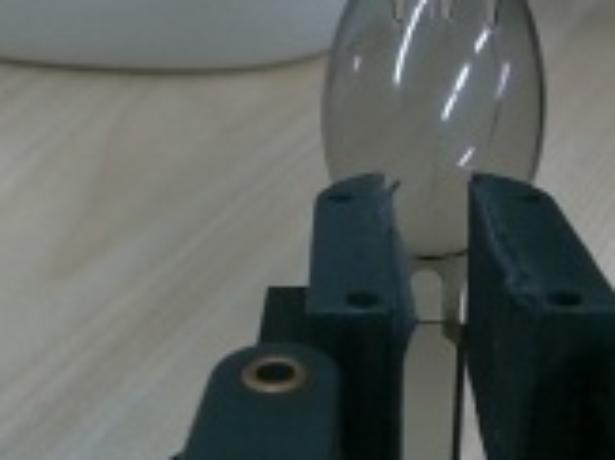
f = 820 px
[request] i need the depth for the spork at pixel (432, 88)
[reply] About 11.8 centimeters.
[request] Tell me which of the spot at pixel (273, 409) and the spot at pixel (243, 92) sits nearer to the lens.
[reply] The spot at pixel (273, 409) sits closer.
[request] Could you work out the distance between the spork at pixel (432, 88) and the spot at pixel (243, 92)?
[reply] It comes to 11.8 centimeters.
